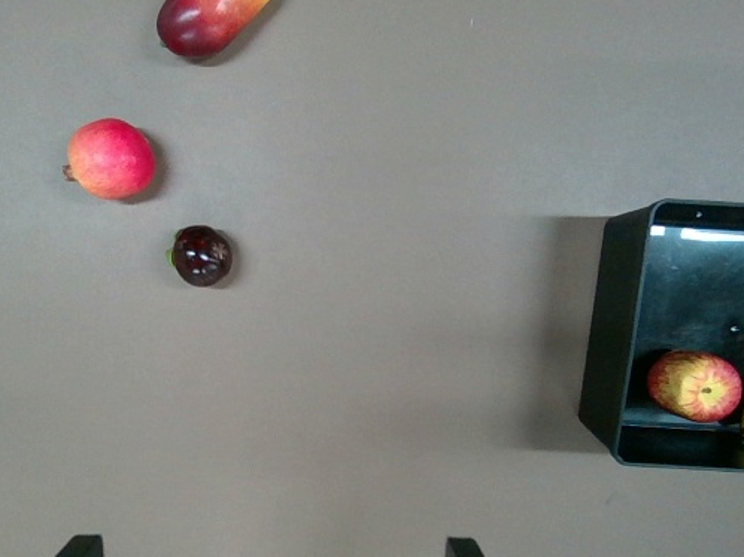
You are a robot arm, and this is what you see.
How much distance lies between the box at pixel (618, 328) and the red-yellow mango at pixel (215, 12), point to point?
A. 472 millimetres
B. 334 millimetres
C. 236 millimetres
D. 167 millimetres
A.
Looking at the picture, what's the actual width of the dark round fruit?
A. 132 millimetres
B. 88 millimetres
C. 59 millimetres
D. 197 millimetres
C.
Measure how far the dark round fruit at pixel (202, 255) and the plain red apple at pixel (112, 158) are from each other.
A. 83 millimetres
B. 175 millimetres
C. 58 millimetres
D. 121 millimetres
D.
